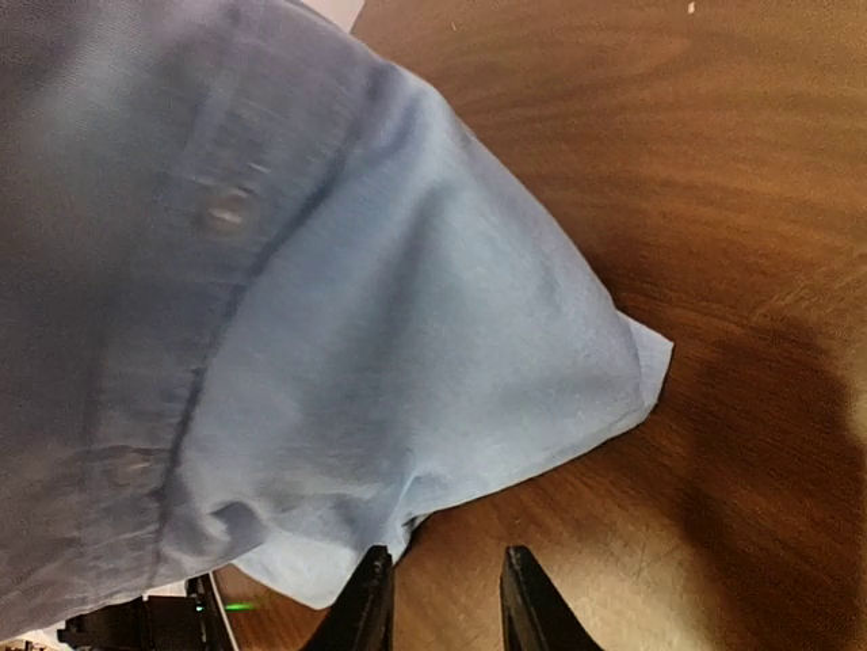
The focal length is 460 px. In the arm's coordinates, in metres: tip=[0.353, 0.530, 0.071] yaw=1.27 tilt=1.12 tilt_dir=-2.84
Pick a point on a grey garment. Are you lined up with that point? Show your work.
Grey garment: pixel (366, 339)
Going straight down, the gripper lands at: (574, 549)
Offset right in the image ≈ 0.003 m
Offset up in the image ≈ 0.049 m
Image right, in the arm's axes = (cos(yaw), sin(yaw)) = (cos(1.27), sin(1.27)) = (0.296, 0.955)
Image up, in the arm's axes = (-sin(yaw), cos(yaw)) = (-0.955, 0.296)
Move = offset right × image right + offset up × image up = 0.003 × (0.296, 0.955) + 0.049 × (-0.955, 0.296) = (-0.046, 0.017) m
Goal = tip + move = (0.353, 0.530) + (-0.046, 0.017) = (0.307, 0.547) m
Distance to move = √((-0.046)² + 0.017²) = 0.049 m
Lined up (within 0.02 m)? 0.049 ≥ 0.02, so no
